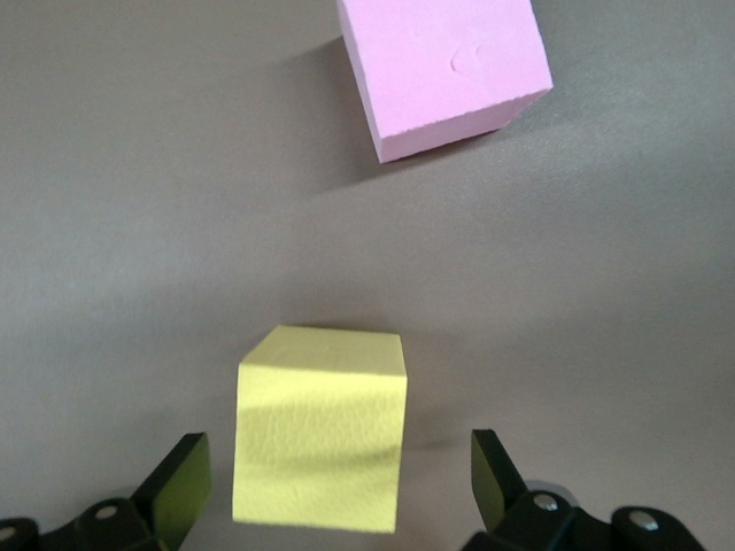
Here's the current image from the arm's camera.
Direction check: does moving the yellow block located at (319, 390) to the pink block located at (448, 69) mean going left or right in the image? Return JSON.
=> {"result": "right"}
Regarding the picture, is the yellow block located at (319, 390) down or up from the pink block located at (448, 69)? Return JSON.
=> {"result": "down"}
